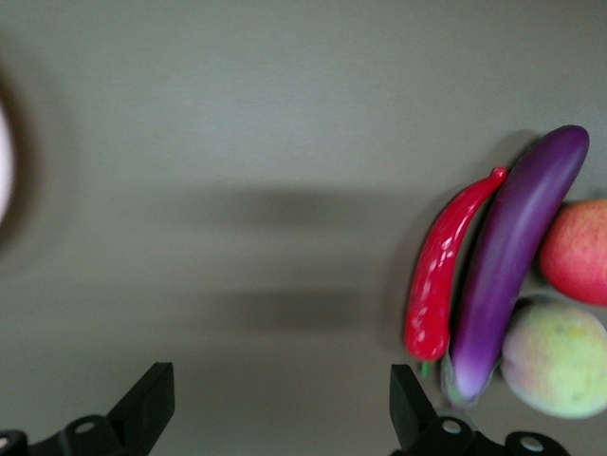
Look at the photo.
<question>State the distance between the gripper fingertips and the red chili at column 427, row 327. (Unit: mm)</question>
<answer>155 mm</answer>
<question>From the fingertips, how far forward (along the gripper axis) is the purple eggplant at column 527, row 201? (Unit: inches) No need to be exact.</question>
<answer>4 in</answer>
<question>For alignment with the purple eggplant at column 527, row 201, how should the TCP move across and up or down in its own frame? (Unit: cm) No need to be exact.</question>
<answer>Right by 16 cm / up by 8 cm</answer>
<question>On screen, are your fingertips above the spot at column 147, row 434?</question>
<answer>Yes</answer>
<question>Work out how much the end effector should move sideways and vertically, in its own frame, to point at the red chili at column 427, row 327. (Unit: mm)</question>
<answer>Right by 102 mm / down by 20 mm</answer>
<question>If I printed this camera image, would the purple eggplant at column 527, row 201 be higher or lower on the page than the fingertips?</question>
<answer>Higher</answer>
